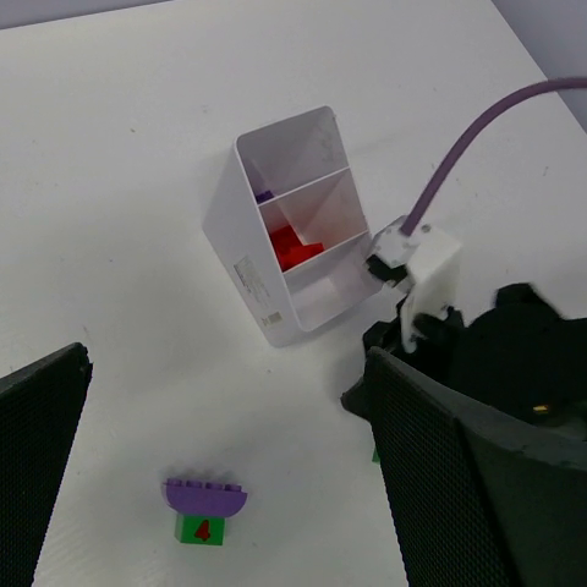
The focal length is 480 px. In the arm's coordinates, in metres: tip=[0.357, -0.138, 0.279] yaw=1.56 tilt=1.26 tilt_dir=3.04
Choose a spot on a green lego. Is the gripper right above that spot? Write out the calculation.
Green lego: at (193, 528)
Spot straight below the gripper: (150, 430)
Gap right in the image ~ 0.036 m
Gap up in the image ~ -0.073 m
Image right, in the arm's axes = (cos(yaw), sin(yaw)) = (cos(1.56), sin(1.56)) = (0.011, 1.000)
Image up, in the arm's axes = (-sin(yaw), cos(yaw)) = (-1.000, 0.011)
Move = gap right * image right + gap up * image up = 0.036 * (0.011, 1.000) + (-0.073) * (-1.000, 0.011) = (0.073, 0.035) m
Goal = tip + move = (0.357, -0.138) + (0.073, 0.035) = (0.430, -0.103) m
Length of the move = sqrt(0.073**2 + 0.035**2) = 0.081 m
Lined up (within 0.02 m)? 0.081 >= 0.02, so no
